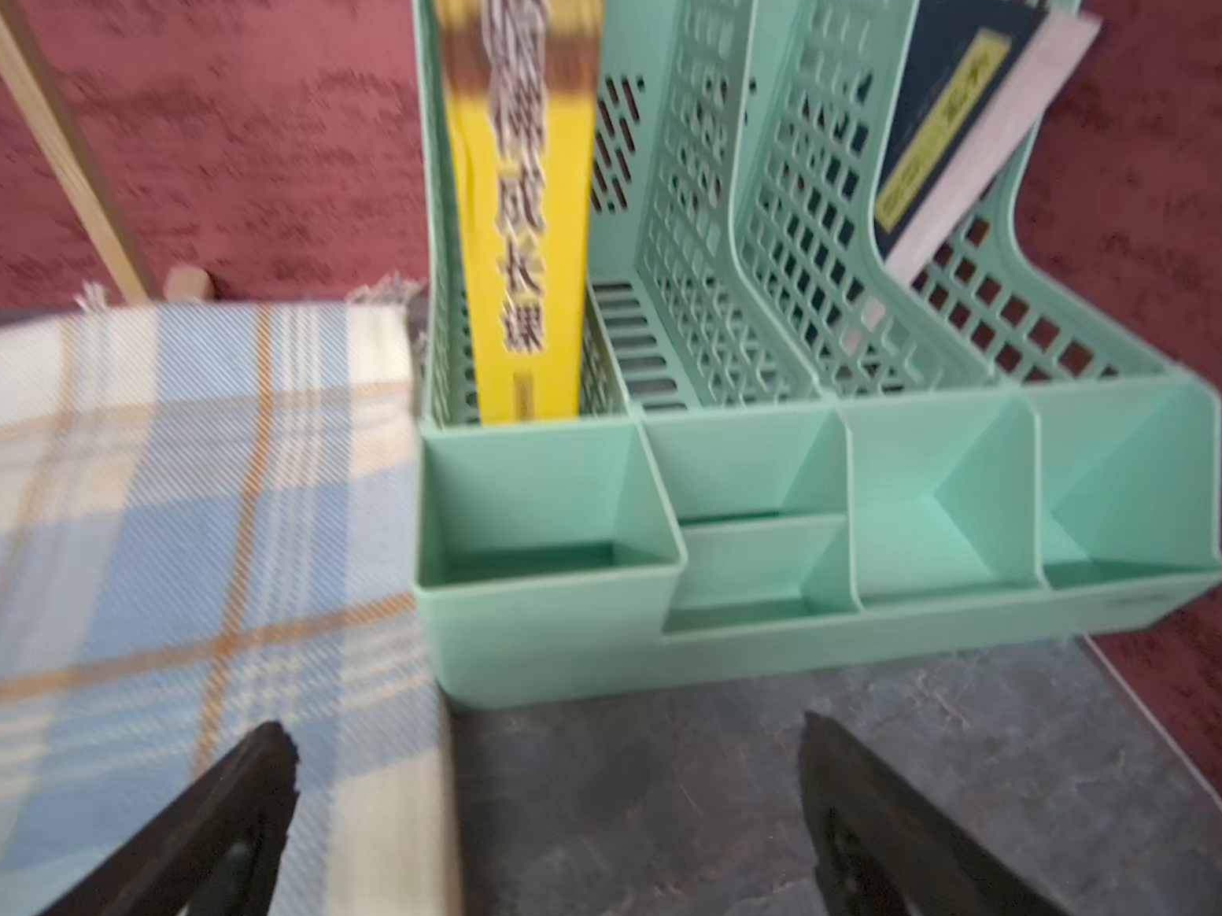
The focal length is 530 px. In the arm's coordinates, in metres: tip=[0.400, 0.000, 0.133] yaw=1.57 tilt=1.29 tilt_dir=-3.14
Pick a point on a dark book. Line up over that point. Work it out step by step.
Dark book: pixel (994, 54)
Spot straight below the gripper: (543, 899)
Offset right in the image ≈ 0.233 m
Offset up in the image ≈ 0.292 m
Image right, in the arm's axes = (cos(yaw), sin(yaw)) = (cos(1.57), sin(1.57)) = (0.001, 1.000)
Image up, in the arm's axes = (-sin(yaw), cos(yaw)) = (-1.000, 0.001)
Move = offset right × image right + offset up × image up = 0.233 × (0.001, 1.000) + 0.292 × (-1.000, 0.001) = (-0.292, 0.233) m
Target = tip + move = (0.400, 0.000) + (-0.292, 0.233) = (0.108, 0.233) m
Length of the move = √((-0.292)² + 0.233²) = 0.374 m
Lined up before moving (within 0.02 m)? 0.374 ≥ 0.02, so no
